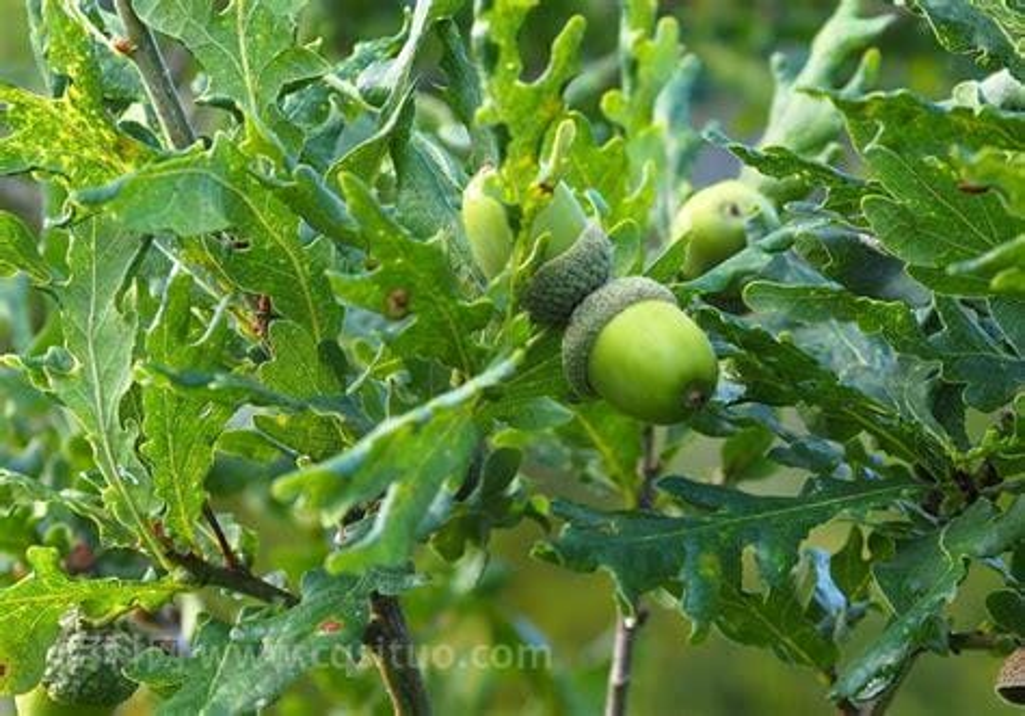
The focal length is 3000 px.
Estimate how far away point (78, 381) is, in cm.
48.3
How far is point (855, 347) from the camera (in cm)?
53.7
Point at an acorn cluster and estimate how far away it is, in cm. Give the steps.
Position in the image: (610, 310)
Opposite edges: (463, 200), (716, 360)
Apparent size = sqrt((716 - 463)**2 + (360 - 200)**2) = 299 px
Real size ~ 4.6 cm
Distance from the camera = focal length * real size / apparent size = 3000 * 4.6 / 299 = 46.2 cm
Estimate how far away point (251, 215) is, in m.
0.458
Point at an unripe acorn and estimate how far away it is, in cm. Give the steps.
Position in the image: (639, 353)
Opposite edges: (576, 310), (710, 396)
Apparent size = sqrt((710 - 576)**2 + (396 - 310)**2) = 159 px
Real size ~ 2.4 cm
Distance from the camera = focal length * real size / apparent size = 3000 * 2.4 / 159 = 45.3 cm
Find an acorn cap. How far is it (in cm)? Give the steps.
Position in the image: (597, 321)
Opposite edges: (563, 368), (641, 277)
Apparent size = sqrt((641 - 563)**2 + (368 - 277)**2) = 120 px
Real size ~ 1.8 cm
Distance from the camera = focal length * real size / apparent size = 3000 * 1.8 / 120 = 45.0 cm
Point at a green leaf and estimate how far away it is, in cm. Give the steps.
Position in the image: (708, 539)
Opposite edges: (543, 552), (915, 487)
Apparent size = sqrt((915 - 543)**2 + (552 - 487)**2) = 378 px
Real size ~ 6.1 cm
Distance from the camera = focal length * real size / apparent size = 3000 * 6.1 / 378 = 48.4 cm
